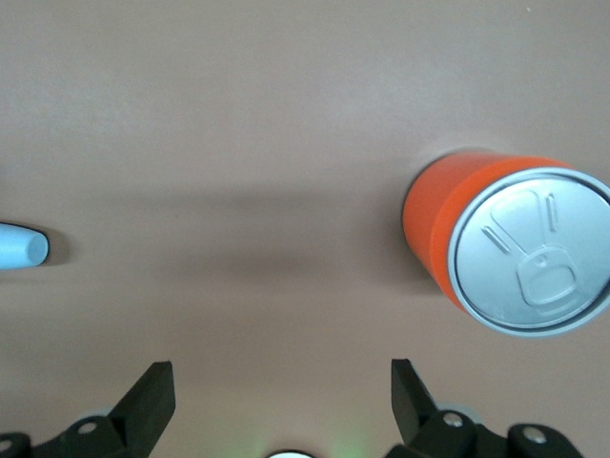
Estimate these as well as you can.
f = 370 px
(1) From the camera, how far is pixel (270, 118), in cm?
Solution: 53.0
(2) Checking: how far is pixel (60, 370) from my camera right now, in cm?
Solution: 67.4
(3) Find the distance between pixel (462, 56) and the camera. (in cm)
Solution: 48.7
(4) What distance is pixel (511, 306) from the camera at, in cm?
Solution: 35.6
